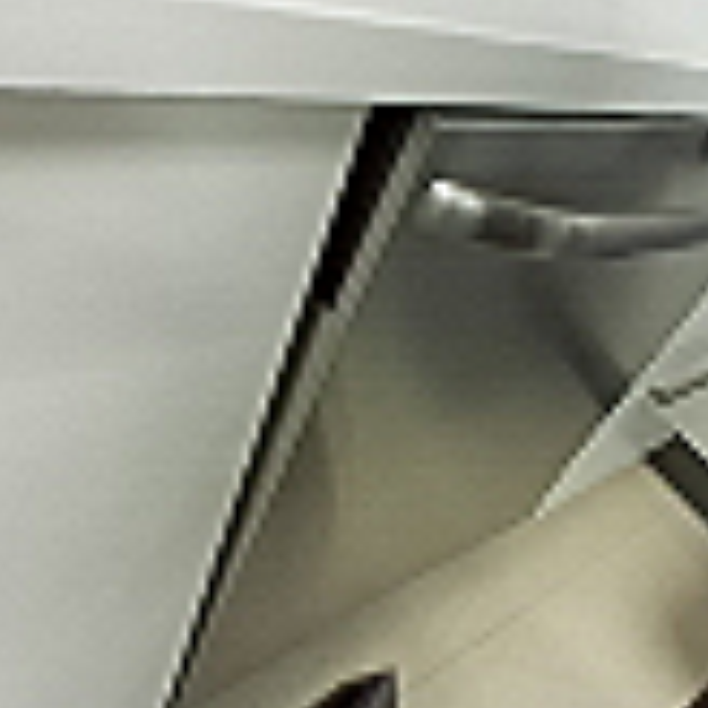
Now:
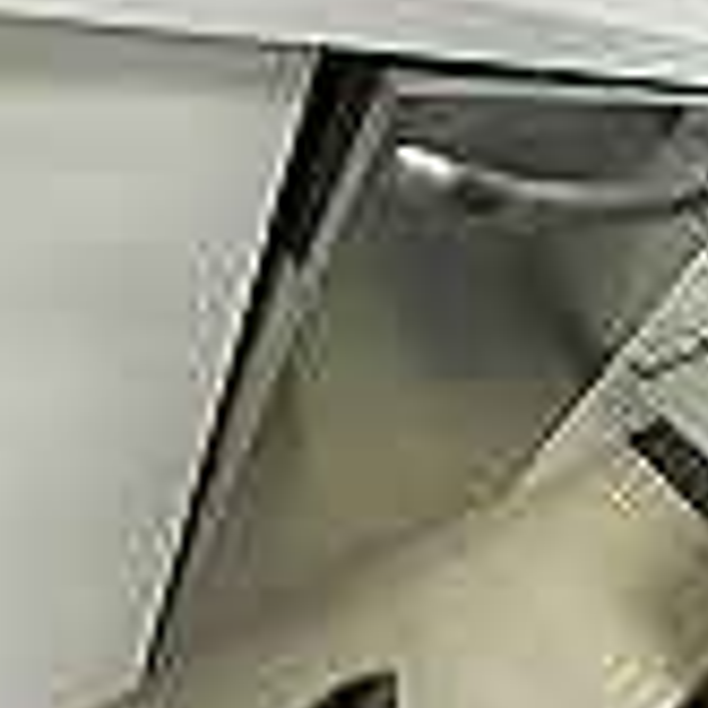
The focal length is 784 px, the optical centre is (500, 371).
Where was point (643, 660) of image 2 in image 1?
[659, 685]
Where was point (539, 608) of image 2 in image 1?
[555, 631]
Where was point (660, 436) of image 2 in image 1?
[678, 456]
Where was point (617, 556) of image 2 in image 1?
[634, 579]
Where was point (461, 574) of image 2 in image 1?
[477, 595]
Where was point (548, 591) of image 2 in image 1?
[564, 614]
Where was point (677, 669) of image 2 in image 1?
[696, 695]
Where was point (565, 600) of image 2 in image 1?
[582, 623]
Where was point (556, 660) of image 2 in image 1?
[573, 685]
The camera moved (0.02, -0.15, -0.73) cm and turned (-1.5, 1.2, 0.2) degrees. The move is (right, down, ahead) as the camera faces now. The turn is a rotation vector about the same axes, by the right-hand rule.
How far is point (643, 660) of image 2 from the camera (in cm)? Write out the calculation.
In image 1: (659, 685)
Lens distortion: small
With the camera's turn undone = (659, 685) rotated by (1.5, -1.2, -0.2) degrees = (642, 660)
Parallax in x = 642 − 643 = -1 px, too small to triangulate
Depth ≈ 131.8 cm
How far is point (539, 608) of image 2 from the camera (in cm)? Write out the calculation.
In image 1: (555, 631)
Lens distortion: small
With the camera's turn undone = (555, 631) rotated by (1.5, -1.2, -0.2) degrees = (539, 608)
Parallax in x = 539 − 539 = 0 px, too small to triangulate
Depth ≈ 130.7 cm
